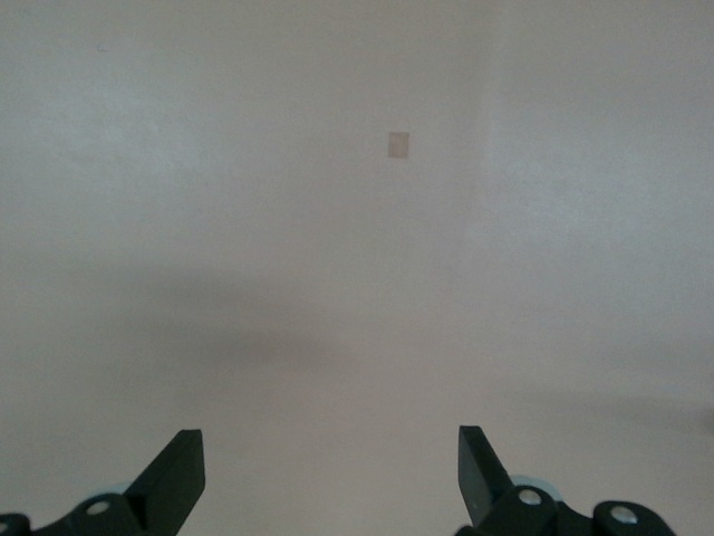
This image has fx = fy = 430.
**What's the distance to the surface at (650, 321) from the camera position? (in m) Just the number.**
0.514

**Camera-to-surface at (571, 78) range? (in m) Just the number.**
0.488

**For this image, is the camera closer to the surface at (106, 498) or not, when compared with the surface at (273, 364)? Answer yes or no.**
yes

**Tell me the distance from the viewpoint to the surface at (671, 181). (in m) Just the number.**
0.496

